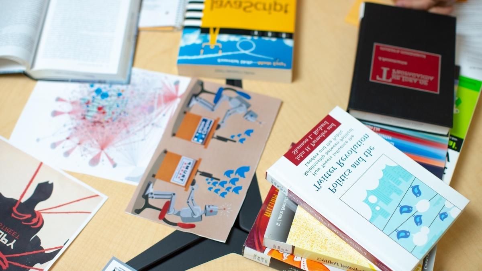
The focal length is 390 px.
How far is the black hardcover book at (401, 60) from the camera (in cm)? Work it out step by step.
Opposite edges: (401, 7), (401, 127)
True size: about 24.4 cm
Apparent size = 127 - 7 = 120 px
Distance from the camera = focal length * true size / apparent size = 390 * 24.4 / 120 = 79.3 cm
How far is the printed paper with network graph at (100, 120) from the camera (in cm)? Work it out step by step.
Opposite edges: (139, 68), (85, 174)
True size: about 24.7 cm
Apparent size = sqrt((139 - 85)^2 + (174 - 68)^2) = 119 px
Distance from the camera = focal length * true size / apparent size = 390 * 24.7 / 119 = 80.9 cm
